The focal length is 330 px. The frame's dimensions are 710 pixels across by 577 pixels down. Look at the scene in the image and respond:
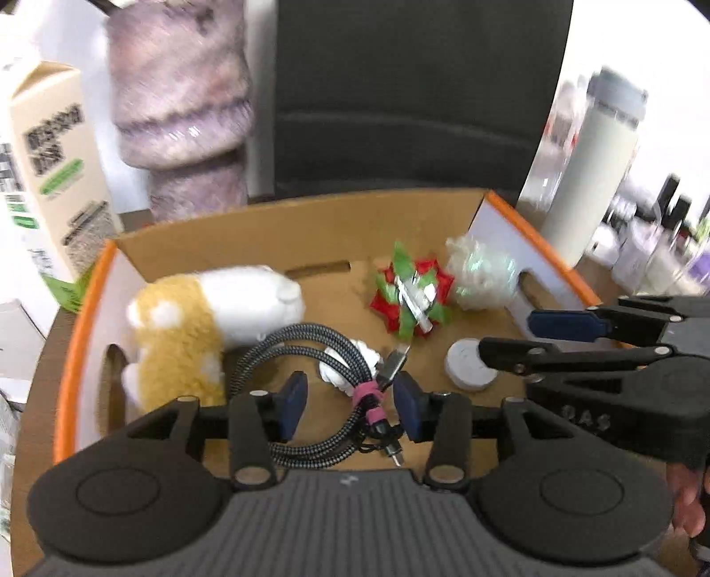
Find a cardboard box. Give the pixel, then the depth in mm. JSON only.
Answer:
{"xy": [75, 355], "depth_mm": 129}

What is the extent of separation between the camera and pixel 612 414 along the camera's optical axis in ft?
0.257

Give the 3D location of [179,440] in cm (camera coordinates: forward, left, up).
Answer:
(6.9, 4.3, -3.6)

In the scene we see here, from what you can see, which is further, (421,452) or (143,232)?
(143,232)

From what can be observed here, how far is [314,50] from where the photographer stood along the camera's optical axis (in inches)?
7.73

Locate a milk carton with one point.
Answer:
[49,164]

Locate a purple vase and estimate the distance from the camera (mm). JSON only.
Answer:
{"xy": [182, 102], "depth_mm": 191}

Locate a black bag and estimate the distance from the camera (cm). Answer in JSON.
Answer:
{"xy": [408, 102], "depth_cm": 24.0}

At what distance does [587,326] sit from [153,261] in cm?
30.0

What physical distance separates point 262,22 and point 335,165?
0.183m

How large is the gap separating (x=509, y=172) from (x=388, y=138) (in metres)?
0.131

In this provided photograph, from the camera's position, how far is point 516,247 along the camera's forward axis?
0.257 m

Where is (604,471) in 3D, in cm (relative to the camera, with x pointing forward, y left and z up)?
(4.8, -5.4, -3.7)

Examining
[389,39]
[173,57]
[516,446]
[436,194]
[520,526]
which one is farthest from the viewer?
[436,194]

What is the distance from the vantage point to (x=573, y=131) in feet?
1.109

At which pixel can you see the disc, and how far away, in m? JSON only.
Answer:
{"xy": [466, 369], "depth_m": 0.221}

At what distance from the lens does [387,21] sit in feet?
0.613

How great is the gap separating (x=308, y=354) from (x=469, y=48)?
27.3 centimetres

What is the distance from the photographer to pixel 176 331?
0.169 meters

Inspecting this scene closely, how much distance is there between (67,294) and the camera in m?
0.203

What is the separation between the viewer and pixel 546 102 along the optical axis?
232 millimetres

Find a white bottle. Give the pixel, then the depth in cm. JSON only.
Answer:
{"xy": [593, 164], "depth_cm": 24.9}

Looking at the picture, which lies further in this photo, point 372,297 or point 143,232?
point 372,297
